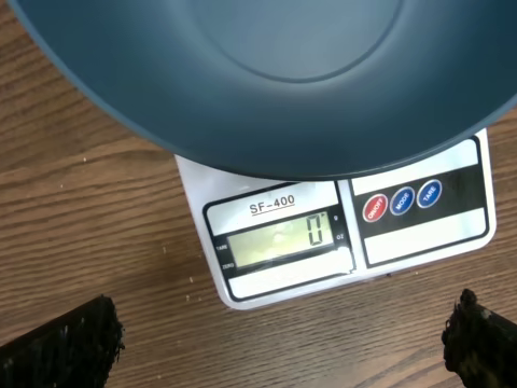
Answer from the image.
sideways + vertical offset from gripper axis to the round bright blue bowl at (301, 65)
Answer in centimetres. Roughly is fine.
1 cm to the right, 6 cm up.

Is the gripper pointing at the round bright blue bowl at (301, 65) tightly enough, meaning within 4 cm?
No.

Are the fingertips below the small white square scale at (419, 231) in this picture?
Yes.

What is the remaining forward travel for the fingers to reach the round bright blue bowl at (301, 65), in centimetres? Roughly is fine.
9 cm.

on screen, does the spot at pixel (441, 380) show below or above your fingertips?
Below.

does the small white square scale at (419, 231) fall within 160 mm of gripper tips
Yes.

